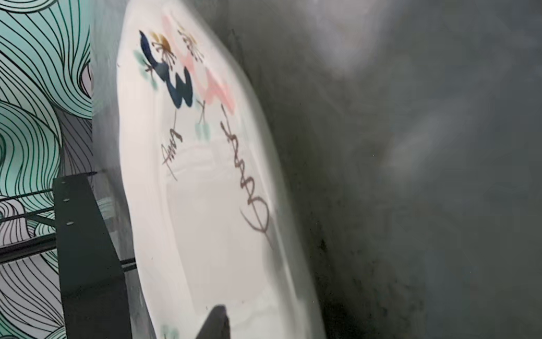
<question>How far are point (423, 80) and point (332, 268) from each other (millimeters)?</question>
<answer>57</answer>
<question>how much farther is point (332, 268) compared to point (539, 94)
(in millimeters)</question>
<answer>50</answer>
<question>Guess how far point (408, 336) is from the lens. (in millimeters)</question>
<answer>87</answer>
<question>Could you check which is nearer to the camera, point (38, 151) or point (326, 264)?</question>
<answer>point (326, 264)</answer>
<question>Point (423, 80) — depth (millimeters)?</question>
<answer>71</answer>
